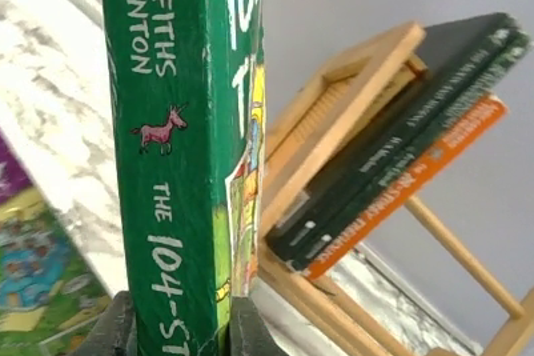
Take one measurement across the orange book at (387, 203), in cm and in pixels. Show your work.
Physical span ≈ 17.9 cm
Opposite edges: (309, 277), (499, 100)
Span in the image = √((499 - 309)² + (277 - 100)²) = 260 px
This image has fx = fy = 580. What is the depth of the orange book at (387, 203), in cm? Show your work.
Distance = focal length × physical span / span in the image = 580 × 17.9 / 260 = 39.9 cm
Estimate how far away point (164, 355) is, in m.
0.123
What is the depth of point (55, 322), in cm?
23.7
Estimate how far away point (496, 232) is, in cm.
69.3
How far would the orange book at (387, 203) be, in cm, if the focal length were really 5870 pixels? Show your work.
Distance = focal length × physical span / span in the image = 5870 × 17.9 / 260 = 404.1 cm
